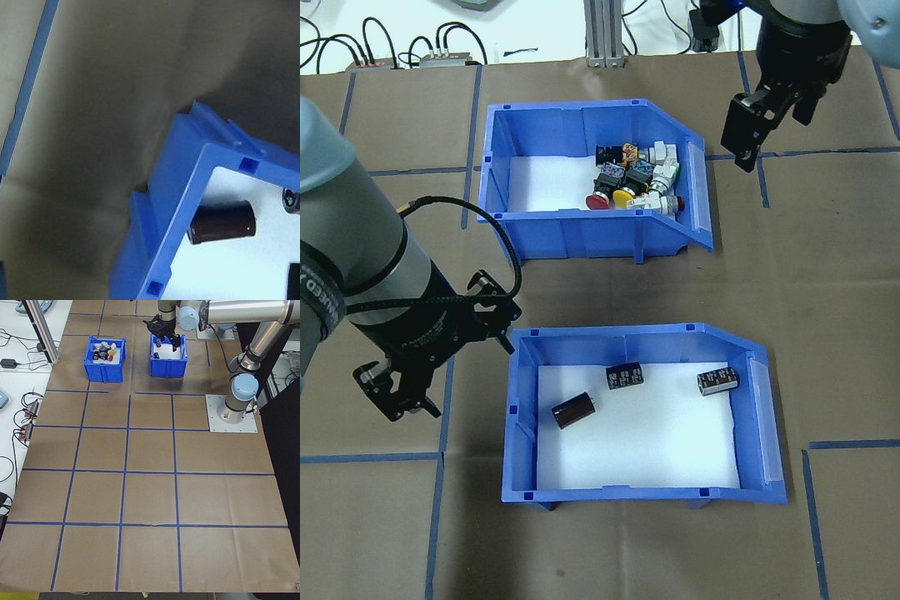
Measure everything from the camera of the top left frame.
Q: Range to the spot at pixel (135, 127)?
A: 370 millimeters
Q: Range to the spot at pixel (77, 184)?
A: 384 millimeters
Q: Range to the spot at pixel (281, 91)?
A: 368 millimeters
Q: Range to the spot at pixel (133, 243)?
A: 364 millimeters
